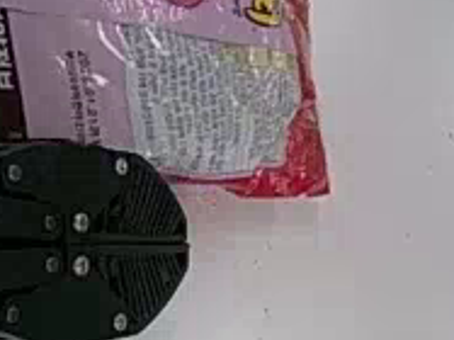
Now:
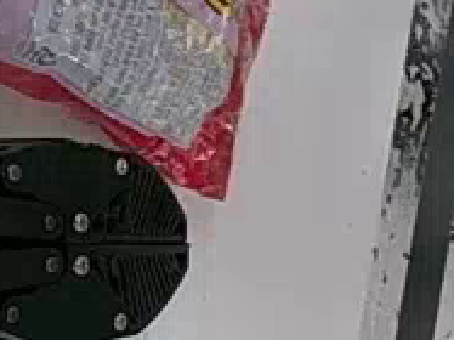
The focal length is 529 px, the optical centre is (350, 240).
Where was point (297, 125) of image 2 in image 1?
[380, 94]
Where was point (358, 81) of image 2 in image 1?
[433, 43]
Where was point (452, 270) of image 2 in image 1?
out of view
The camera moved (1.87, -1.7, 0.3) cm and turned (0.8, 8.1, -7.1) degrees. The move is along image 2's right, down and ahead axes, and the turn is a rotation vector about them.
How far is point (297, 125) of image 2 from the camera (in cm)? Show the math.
In image 1: (380, 94)
Lens distortion: small
With the camera's turn undone = (380, 94) rotated by (-0.8, -8.1, 7.1) degrees = (323, 102)
Disparity in x = 323 - 297 = 26 px
Pixels from centre = 323 - 350 = -27 px
Depth = (focal length * move right - pixels from centre * move ahead) / disparity = (529 * 1.87 - (-27) * 0.3) / 26 = (989.23 - (-8.1)) / 26 = 997.33 / 26 = 38.4 cm
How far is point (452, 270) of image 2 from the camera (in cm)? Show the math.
In image 1: out of view, so can't triangulate
Depth: about 236.7 cm
